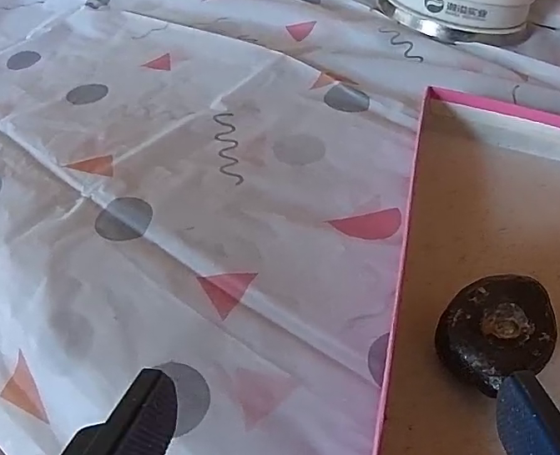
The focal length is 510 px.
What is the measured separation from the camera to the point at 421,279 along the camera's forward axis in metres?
0.226

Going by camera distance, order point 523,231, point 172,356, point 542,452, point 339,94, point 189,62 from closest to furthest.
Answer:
point 542,452
point 172,356
point 523,231
point 339,94
point 189,62

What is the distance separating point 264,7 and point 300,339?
33.9 cm

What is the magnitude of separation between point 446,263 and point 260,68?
0.670 ft

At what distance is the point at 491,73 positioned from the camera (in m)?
0.359

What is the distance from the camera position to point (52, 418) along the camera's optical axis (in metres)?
0.194

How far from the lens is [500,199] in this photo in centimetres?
26.5

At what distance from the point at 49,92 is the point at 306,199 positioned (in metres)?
0.218

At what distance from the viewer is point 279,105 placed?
0.329m

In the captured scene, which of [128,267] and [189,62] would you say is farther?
[189,62]

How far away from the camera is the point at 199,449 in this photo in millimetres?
173

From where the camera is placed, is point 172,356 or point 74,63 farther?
point 74,63

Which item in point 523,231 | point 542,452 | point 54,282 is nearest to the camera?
point 542,452

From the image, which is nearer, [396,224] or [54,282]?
[54,282]

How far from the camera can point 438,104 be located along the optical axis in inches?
11.71

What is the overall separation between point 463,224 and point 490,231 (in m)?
0.015

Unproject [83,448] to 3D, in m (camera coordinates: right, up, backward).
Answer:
(-0.036, -0.039, -0.082)

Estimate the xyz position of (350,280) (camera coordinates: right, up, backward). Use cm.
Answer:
(3.1, -2.4, -22.7)

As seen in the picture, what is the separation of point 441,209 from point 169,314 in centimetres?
14.6

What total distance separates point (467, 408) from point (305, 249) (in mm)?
104

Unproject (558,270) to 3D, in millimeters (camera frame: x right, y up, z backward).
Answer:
(139, -21, -230)

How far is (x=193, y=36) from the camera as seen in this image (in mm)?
400

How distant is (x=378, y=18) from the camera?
43.3 cm
